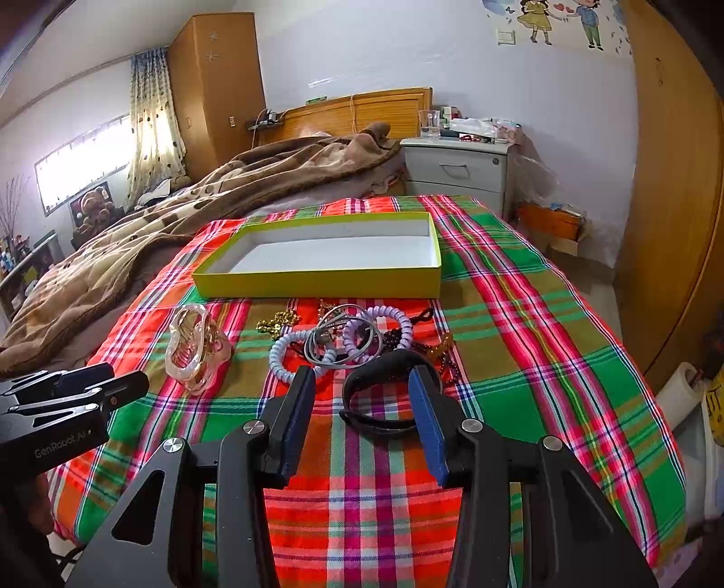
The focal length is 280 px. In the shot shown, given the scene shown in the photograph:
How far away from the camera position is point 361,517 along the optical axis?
4.53 inches

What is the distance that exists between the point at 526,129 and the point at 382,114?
75.4 cm

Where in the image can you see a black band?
(388, 394)

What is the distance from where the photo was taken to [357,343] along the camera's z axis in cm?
21.0

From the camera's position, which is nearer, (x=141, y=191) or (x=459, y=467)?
(x=459, y=467)

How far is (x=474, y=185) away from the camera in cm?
85.9

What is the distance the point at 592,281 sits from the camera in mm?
1010

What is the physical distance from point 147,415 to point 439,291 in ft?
0.929

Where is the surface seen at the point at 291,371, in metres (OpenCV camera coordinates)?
(-0.052, 0.052, 0.203)

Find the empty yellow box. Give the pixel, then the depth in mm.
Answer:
(317,283), 261 mm

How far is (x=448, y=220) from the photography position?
40.2 cm

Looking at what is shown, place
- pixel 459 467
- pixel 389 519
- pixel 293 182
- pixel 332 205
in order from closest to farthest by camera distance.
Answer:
pixel 459 467 < pixel 389 519 < pixel 332 205 < pixel 293 182

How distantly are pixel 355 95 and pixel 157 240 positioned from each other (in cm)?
136.5

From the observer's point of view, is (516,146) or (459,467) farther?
(516,146)

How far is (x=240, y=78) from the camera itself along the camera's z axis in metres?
1.516

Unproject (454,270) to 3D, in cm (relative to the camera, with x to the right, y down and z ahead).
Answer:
(10.3, -3.6, 29.1)

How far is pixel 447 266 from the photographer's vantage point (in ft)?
0.980

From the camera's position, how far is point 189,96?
1461mm

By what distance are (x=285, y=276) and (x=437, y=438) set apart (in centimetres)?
22.1
